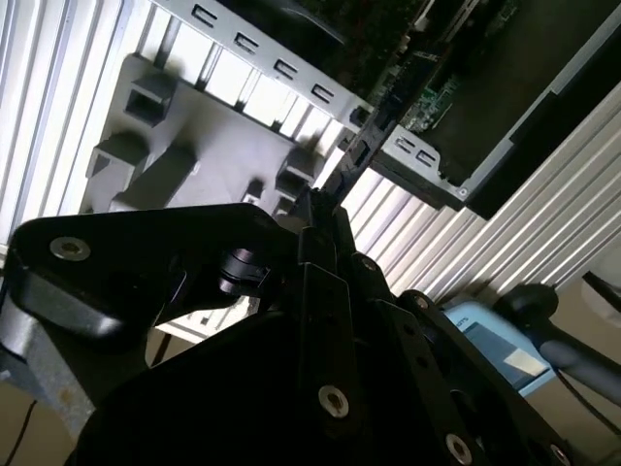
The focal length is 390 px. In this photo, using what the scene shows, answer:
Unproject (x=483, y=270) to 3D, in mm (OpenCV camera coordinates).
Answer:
(211, 46, 464)

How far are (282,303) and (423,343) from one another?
34 millimetres

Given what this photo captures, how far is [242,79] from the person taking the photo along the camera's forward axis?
13.77 inches

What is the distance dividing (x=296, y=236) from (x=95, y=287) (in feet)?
0.204

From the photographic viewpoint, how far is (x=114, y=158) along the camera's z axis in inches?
13.41

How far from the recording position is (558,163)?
0.397 m

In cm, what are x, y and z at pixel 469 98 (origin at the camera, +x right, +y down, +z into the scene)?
(13.2, -11.1, 31.5)

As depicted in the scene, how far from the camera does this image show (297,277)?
3.74 inches

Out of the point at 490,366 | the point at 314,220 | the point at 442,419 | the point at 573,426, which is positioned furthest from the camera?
the point at 573,426

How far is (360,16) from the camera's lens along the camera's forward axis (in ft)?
1.049

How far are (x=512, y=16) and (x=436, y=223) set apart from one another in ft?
0.673

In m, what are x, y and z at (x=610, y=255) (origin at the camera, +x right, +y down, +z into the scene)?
(0.593, 0.046, 0.747)

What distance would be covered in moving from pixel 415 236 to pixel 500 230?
0.097 metres

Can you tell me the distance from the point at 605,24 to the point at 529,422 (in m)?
0.208

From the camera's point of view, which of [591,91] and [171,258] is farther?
[591,91]

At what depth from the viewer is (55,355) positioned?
0.062 meters

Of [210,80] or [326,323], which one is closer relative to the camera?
[326,323]

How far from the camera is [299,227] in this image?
13.2cm

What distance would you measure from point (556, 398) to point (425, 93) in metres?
1.805

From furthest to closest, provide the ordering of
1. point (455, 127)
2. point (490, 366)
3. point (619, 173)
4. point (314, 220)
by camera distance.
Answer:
point (619, 173)
point (455, 127)
point (314, 220)
point (490, 366)

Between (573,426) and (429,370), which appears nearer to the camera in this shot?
(429,370)

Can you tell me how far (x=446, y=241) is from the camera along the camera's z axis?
0.441m

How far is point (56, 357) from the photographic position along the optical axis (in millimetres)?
62
